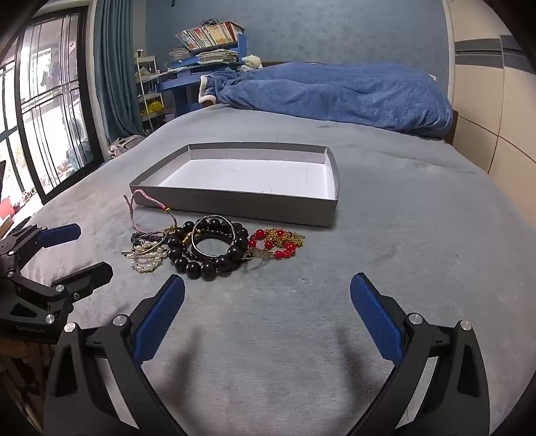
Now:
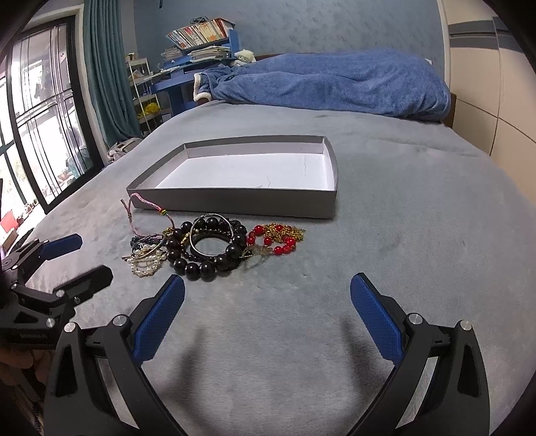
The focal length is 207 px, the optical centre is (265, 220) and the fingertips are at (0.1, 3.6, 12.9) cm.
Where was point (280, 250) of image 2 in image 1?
[280, 254]
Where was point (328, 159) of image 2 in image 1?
[330, 169]
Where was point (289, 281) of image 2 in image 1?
[288, 285]
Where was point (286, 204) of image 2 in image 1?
[287, 210]
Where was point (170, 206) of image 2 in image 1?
[173, 205]
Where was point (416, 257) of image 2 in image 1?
[410, 266]
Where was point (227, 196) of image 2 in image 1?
[230, 198]
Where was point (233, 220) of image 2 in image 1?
[235, 223]
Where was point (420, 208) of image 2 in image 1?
[416, 220]
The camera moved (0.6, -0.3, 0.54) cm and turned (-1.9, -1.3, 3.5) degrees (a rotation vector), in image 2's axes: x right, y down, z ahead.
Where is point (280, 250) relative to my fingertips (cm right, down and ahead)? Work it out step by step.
In image 1: (280, 254)
Lens distortion: small
Without the rotation = (280, 254) rotated by (1.9, 1.3, -3.5) degrees = (286, 246)
Parallax in x = 286 - 280 = 6 px, too small to triangulate
Depth ≈ 18.9 cm
Right of the camera = (x - centre x) × depth / focal length = (280 - 265) × 18.9 / 207 = 1.4 cm
Down from the camera = (y - centre y) × depth / focal length = (250 - 220) × 18.9 / 207 = 2.7 cm
Offset = (right, down, depth) - fingertips = (1.4, 2.7, 18.9) - (0.1, 3.6, 12.9) = (1.3, -0.9, 6.0) cm
Is that point where the fingertips would close? no
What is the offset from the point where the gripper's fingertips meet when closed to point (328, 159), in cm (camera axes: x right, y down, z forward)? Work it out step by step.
In image 1: (330, 169)
Lens distortion: small
Without the rotation = (330, 169) rotated by (1.9, 1.3, -3.5) degrees = (332, 157)
Parallax in x = 332 - 328 = 4 px, too small to triangulate
Depth ≈ 30.3 cm
Right of the camera ≈ 9.9 cm
Down from the camera ≈ -9.4 cm
Offset = (right, down, depth) - fingertips = (9.9, -9.4, 30.3) - (0.1, 3.6, 12.9) = (9.8, -13.0, 17.4) cm
Is that point where the fingertips would close? no
